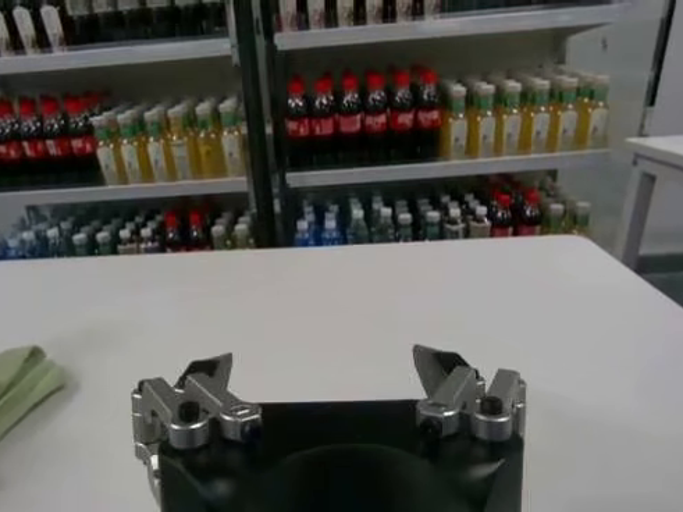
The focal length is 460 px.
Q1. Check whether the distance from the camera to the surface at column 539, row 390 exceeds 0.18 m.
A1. yep

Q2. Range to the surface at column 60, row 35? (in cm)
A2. approximately 122.8 cm

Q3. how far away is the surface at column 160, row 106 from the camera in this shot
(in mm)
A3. approximately 1395 mm

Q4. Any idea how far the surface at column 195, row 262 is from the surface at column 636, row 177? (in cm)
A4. approximately 109.3 cm

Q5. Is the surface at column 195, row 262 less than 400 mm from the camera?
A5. nope

